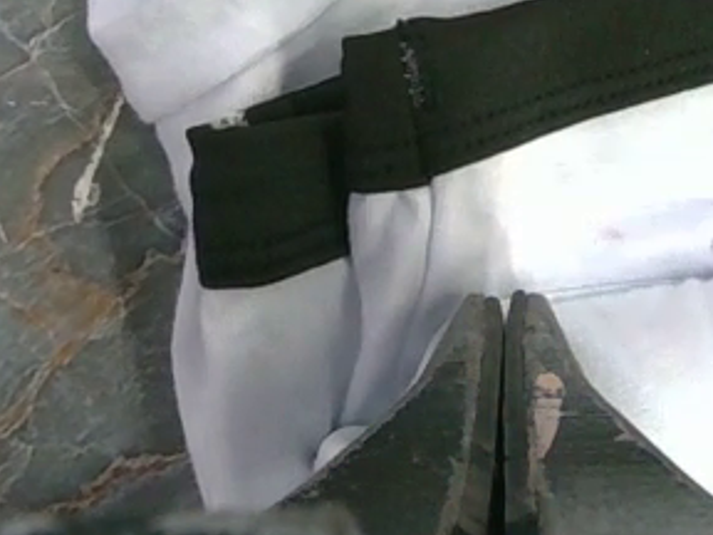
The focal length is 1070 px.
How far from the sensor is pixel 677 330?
0.155 meters

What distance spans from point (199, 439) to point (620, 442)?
0.066 meters

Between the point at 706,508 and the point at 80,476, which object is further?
the point at 80,476

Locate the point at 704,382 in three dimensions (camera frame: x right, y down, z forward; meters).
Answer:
(0.052, 0.017, 0.154)

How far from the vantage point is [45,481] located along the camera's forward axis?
14.8 cm

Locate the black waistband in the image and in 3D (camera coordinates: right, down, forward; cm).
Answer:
[570, 50], at (2.9, -3.0, 14.3)

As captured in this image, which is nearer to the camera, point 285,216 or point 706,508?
point 706,508

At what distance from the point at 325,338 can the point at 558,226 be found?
0.119 feet

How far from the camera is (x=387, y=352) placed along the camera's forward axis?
140mm

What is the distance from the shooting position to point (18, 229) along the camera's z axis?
5.92 inches

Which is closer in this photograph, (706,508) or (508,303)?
(706,508)

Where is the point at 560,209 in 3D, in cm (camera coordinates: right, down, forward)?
(2.9, -0.8, 14.8)

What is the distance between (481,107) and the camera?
0.137 meters

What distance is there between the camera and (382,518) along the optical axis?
7.9cm

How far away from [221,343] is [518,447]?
0.178ft

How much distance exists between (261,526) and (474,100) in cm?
10.7

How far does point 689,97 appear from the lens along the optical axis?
0.153 meters

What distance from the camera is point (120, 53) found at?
14.4cm
